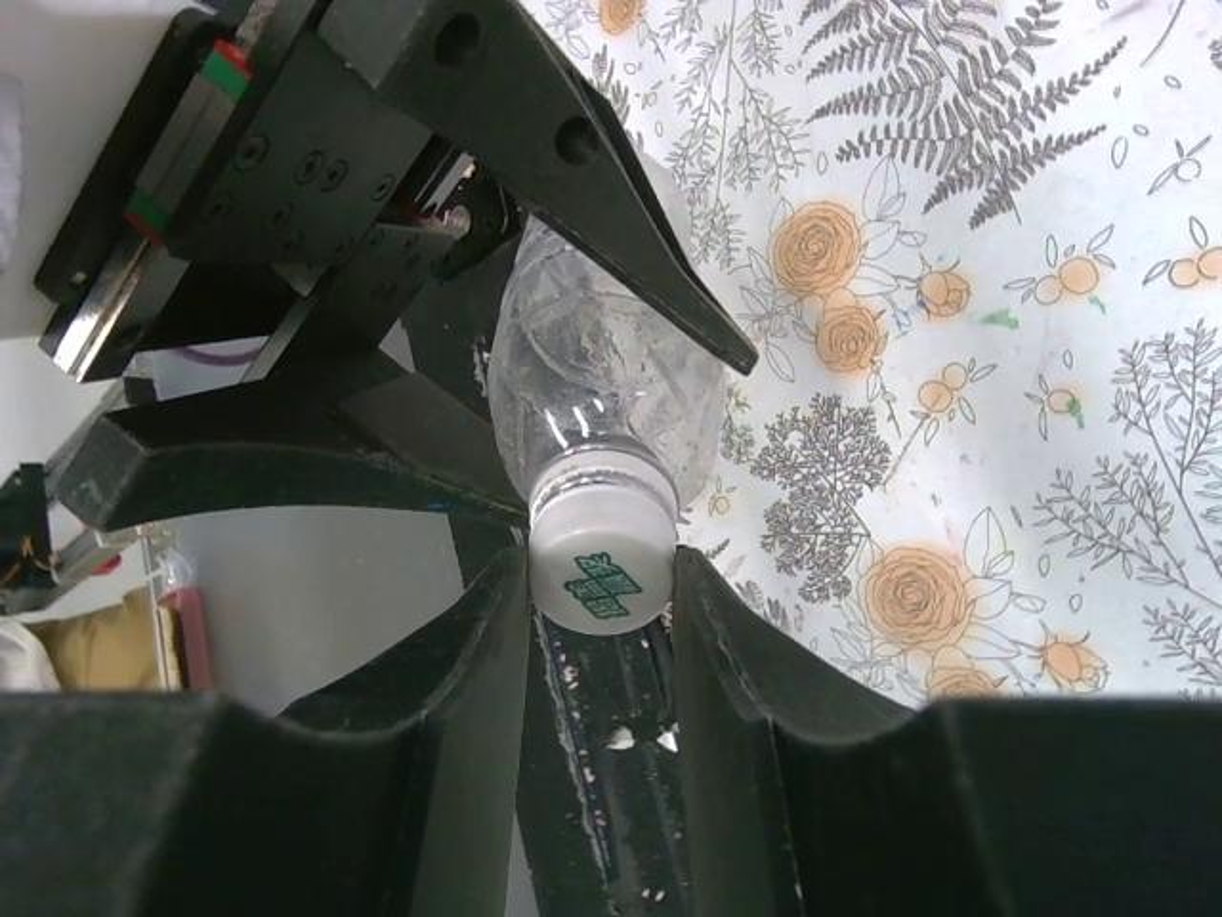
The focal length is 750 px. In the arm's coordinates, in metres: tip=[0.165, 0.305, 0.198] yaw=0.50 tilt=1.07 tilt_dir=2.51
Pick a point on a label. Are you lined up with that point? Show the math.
Label: pixel (604, 583)
Spot straight below the gripper: (891, 534)
Gap right in the picture: about 0.003 m
Gap up in the picture: about -0.004 m
Picture right, in the arm's axes = (cos(yaw), sin(yaw)) = (cos(0.50), sin(0.50)) = (0.878, 0.479)
Picture up, in the arm's axes = (-sin(yaw), cos(yaw)) = (-0.479, 0.878)
Move = gap right * picture right + gap up * picture up = 0.003 * (0.878, 0.479) + (-0.004) * (-0.479, 0.878) = (0.005, -0.002) m
Target = tip + move = (0.165, 0.305) + (0.005, -0.002) = (0.170, 0.303) m
Length of the move = sqrt(0.005^2 + (-0.002)^2) = 0.005 m
Lined up (within 0.02 m)? 0.005 < 0.02, so yes
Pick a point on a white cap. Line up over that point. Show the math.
White cap: pixel (604, 507)
Spot straight below the gripper: (891, 534)
Gap right in the picture: about 0.004 m
Gap up in the picture: about 0.011 m
Picture right, in the arm's axes = (cos(yaw), sin(yaw)) = (cos(0.50), sin(0.50)) = (0.878, 0.479)
Picture up, in the arm's axes = (-sin(yaw), cos(yaw)) = (-0.479, 0.878)
Move = gap right * picture right + gap up * picture up = 0.004 * (0.878, 0.479) + 0.011 * (-0.479, 0.878) = (-0.002, 0.012) m
Target = tip + move = (0.165, 0.305) + (-0.002, 0.012) = (0.163, 0.317) m
Length of the move = sqrt((-0.002)^2 + 0.012^2) = 0.012 m
Already lined up (within 0.02 m)? 0.012 < 0.02, so yes
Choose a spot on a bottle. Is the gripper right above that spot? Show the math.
Bottle: pixel (604, 396)
Spot straight below the gripper: (891, 534)
Gap right in the picture: about -0.011 m
Gap up in the picture: about 0.036 m
Picture right, in the arm's axes = (cos(yaw), sin(yaw)) = (cos(0.50), sin(0.50)) = (0.878, 0.479)
Picture up, in the arm's axes = (-sin(yaw), cos(yaw)) = (-0.479, 0.878)
Move = gap right * picture right + gap up * picture up = -0.011 * (0.878, 0.479) + 0.036 * (-0.479, 0.878) = (-0.027, 0.026) m
Target = tip + move = (0.165, 0.305) + (-0.027, 0.026) = (0.138, 0.331) m
Length of the move = sqrt((-0.027)^2 + 0.026^2) = 0.037 m
Lined up (within 0.02 m)? 0.037 >= 0.02, so no
